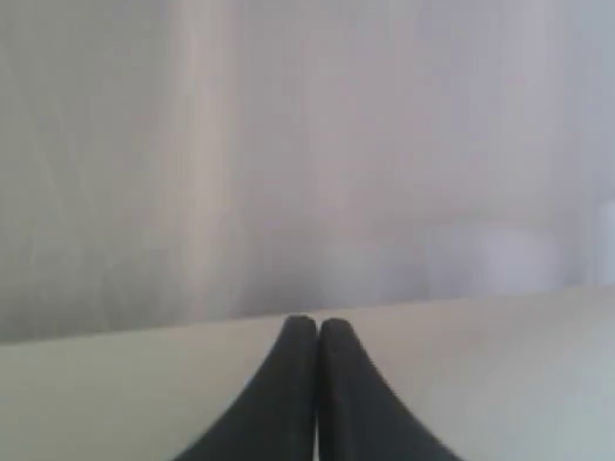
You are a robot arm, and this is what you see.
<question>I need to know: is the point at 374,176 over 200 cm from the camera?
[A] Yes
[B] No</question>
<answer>[B]</answer>
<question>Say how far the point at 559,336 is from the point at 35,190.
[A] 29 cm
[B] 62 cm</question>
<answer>[B]</answer>
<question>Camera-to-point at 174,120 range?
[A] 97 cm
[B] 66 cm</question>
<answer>[B]</answer>
